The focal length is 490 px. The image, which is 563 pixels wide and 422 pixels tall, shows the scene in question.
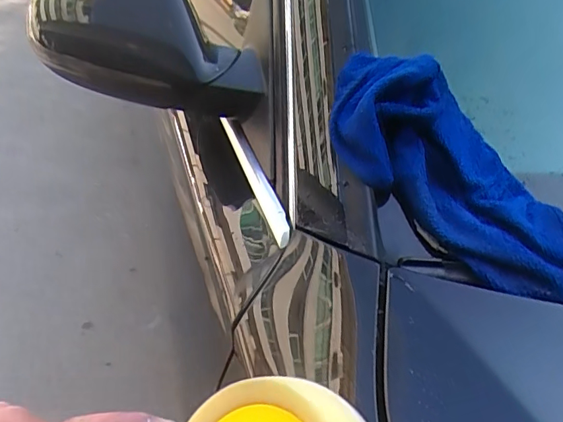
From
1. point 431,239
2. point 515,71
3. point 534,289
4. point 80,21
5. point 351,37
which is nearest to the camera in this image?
point 534,289

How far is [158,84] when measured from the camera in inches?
22.74

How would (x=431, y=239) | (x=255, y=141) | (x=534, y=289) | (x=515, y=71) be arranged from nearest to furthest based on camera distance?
1. (x=534, y=289)
2. (x=431, y=239)
3. (x=515, y=71)
4. (x=255, y=141)

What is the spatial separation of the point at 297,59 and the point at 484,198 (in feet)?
0.677

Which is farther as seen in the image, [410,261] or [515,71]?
[515,71]

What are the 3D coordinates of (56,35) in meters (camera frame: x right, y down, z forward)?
(-0.365, -0.286, 0.810)

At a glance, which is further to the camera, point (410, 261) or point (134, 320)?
point (134, 320)

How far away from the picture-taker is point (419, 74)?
403 millimetres

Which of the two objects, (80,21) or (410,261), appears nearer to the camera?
(410,261)

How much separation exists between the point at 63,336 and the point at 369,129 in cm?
152.2

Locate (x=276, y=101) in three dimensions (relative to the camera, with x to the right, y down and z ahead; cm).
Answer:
(-0.4, -10.5, 47.5)

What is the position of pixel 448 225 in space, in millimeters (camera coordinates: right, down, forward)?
(128, 11, 375)

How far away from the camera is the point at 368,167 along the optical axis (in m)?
0.398

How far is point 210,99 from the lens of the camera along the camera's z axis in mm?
555

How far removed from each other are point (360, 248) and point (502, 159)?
5.62 inches

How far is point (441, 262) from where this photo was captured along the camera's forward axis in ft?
1.218

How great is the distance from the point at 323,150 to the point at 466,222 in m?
0.133

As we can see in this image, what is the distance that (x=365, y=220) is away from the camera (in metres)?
0.381

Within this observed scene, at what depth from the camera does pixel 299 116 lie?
438 mm

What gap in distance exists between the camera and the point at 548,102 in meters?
0.463

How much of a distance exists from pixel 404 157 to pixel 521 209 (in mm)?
95

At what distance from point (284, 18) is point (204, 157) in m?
0.281

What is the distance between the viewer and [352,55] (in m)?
0.430
